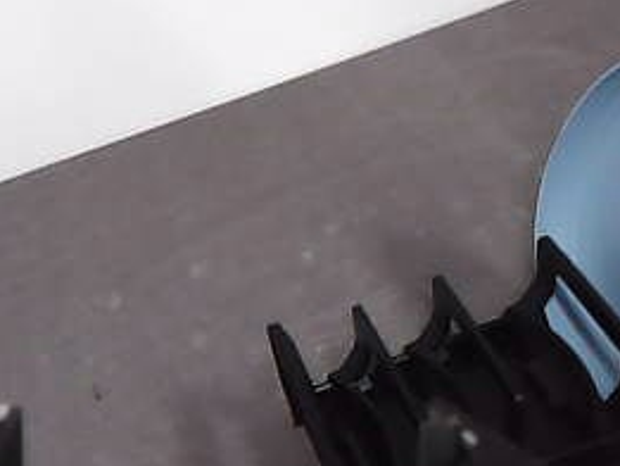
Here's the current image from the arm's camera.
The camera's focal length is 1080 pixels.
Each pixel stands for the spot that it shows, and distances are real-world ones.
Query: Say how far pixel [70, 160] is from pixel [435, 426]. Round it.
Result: around 83 cm
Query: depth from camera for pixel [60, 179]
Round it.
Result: around 90 cm
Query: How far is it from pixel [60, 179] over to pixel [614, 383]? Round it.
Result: around 49 cm
